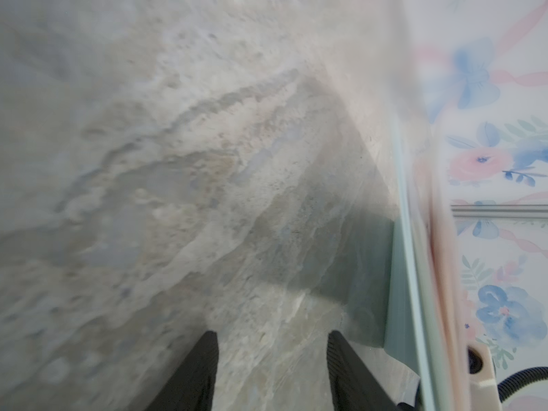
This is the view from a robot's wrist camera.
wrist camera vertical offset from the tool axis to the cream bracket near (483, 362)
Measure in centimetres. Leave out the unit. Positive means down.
+11
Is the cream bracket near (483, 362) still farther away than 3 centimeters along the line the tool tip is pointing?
Yes
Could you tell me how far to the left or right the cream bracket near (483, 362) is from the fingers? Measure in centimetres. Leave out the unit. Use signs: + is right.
+18
